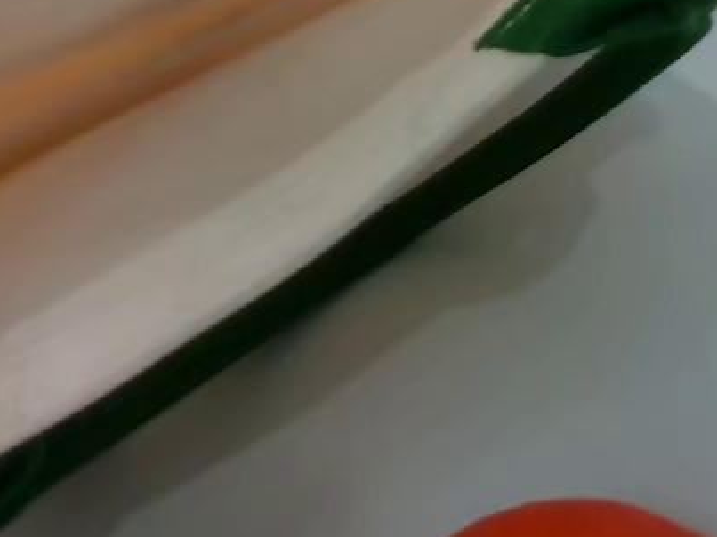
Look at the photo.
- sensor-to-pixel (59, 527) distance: 30.4 centimeters.
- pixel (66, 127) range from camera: 35.0 centimeters.
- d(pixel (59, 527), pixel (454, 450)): 11.1 centimeters.
